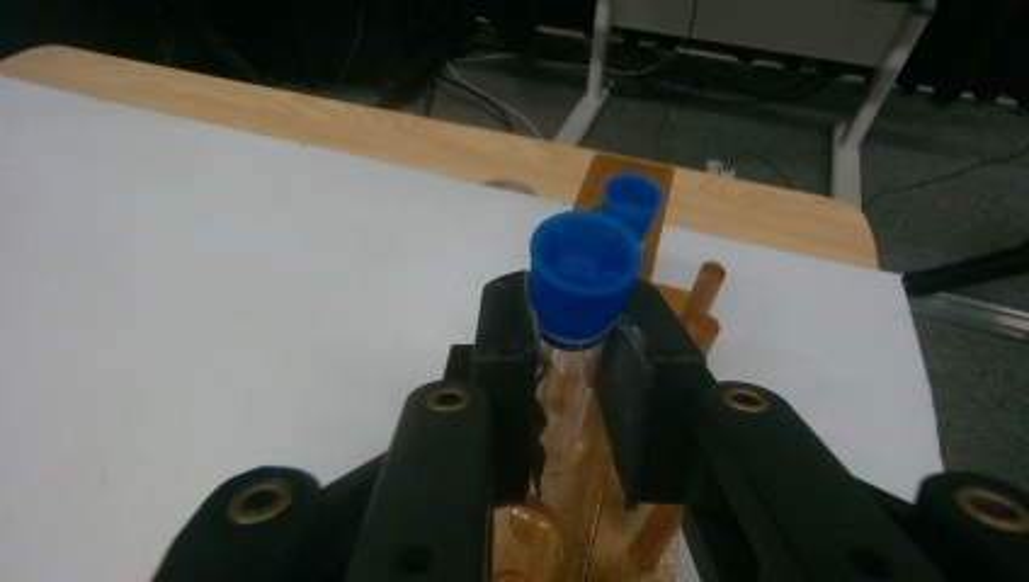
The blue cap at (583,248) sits 7.2 centimetres from the camera.
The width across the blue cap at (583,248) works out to 1.4 centimetres.
